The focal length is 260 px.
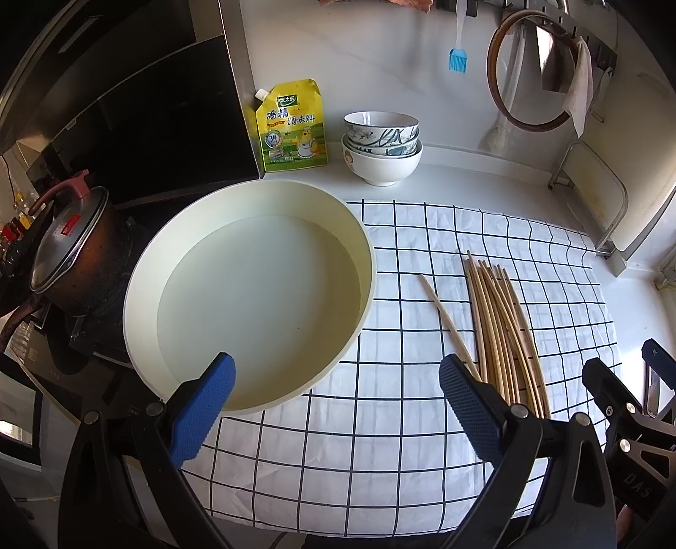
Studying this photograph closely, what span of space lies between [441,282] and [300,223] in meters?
0.202

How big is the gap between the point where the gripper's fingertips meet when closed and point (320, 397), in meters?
0.143

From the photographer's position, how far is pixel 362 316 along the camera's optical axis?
20.6cm

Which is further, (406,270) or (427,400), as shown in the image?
(406,270)

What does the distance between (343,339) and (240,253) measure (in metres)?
0.177

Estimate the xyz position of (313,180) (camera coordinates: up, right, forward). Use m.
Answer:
(0.186, -0.045, 0.444)

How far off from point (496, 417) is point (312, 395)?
0.698 feet

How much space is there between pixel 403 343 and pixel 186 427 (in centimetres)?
24.3

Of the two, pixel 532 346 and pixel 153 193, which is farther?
pixel 153 193

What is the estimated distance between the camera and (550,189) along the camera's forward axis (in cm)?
43.9

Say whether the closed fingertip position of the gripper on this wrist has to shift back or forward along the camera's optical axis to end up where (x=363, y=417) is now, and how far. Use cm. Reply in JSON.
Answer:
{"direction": "forward", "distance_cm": 10.2}

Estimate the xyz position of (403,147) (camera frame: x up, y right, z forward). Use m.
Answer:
(0.200, 0.097, 0.335)

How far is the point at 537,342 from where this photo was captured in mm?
259

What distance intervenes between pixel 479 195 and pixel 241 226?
41.8cm

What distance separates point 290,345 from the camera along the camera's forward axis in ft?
0.833

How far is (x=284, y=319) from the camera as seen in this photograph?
27.0cm

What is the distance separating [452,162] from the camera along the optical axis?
0.458 meters

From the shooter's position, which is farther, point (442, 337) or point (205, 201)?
point (205, 201)

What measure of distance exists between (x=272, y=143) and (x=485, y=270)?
42.1 centimetres

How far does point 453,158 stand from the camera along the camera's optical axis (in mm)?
451

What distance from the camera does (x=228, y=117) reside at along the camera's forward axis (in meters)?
0.334

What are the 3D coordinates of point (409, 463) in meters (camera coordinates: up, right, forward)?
(-0.177, 0.070, 0.202)

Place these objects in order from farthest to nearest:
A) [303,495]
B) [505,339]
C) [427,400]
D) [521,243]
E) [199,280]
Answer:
1. [521,243]
2. [199,280]
3. [505,339]
4. [427,400]
5. [303,495]

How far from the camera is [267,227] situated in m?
0.341

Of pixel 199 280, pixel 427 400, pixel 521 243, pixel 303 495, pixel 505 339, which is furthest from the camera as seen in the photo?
pixel 521 243

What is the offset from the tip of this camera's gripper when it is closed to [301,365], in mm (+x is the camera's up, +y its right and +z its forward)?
(-45, -35, 111)

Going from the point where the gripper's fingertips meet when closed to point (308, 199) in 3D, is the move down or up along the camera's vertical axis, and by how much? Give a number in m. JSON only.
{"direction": "up", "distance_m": 0.141}
